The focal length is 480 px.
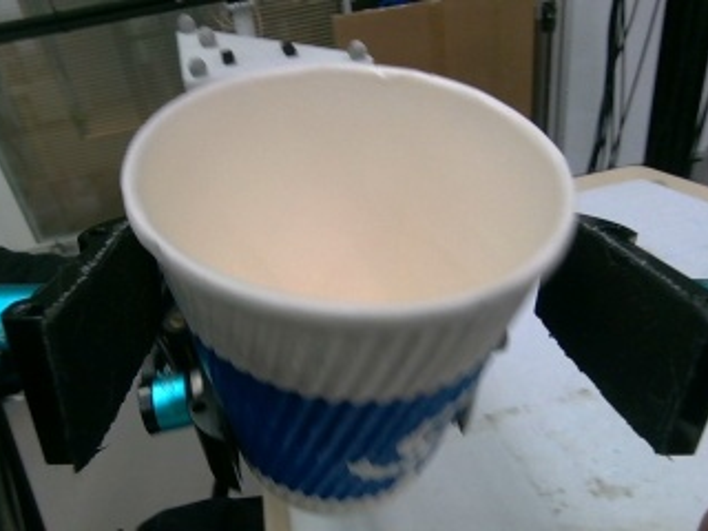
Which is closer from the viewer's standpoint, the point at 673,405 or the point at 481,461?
the point at 673,405

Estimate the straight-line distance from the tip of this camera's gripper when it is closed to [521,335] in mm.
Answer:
328

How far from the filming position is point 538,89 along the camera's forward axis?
1972 millimetres

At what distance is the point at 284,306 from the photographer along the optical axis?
67mm

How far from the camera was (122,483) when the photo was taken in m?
1.26

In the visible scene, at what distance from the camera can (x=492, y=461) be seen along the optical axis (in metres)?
0.30

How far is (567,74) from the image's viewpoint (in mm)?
1898

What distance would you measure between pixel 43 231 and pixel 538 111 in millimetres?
2207

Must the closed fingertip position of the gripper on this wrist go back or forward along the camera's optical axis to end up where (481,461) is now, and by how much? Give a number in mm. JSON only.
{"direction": "forward", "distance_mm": 189}

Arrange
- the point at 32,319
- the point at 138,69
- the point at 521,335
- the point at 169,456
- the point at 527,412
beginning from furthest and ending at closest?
the point at 138,69 > the point at 169,456 > the point at 521,335 > the point at 527,412 > the point at 32,319

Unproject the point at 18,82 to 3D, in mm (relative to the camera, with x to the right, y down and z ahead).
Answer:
(-1331, -726, 1784)

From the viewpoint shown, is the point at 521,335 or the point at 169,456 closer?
the point at 521,335

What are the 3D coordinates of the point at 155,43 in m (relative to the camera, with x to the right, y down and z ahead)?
(-0.791, -0.888, 1.847)

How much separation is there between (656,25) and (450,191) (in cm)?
163.0

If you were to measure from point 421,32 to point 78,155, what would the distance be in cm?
149.0

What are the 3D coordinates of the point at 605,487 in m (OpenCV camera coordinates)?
(0.138, 0.124, 0.279)

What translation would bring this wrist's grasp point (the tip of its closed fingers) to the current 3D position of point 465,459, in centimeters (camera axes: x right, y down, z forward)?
(7.0, 11.4, 19.2)

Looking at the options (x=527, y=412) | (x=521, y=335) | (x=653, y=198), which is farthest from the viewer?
(x=653, y=198)

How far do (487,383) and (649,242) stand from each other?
27.7 cm

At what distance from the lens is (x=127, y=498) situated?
1.20 meters

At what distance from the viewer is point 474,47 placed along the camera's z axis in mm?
1832

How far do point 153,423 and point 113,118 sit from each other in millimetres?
2146

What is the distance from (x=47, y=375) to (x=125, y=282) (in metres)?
0.02

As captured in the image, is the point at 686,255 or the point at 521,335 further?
the point at 686,255

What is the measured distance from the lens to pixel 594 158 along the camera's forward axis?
134.1 centimetres

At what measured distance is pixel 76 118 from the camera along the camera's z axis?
6.218 feet

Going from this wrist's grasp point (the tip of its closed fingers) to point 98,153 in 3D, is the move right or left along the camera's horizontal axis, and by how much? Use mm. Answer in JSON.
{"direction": "left", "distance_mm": 1103}
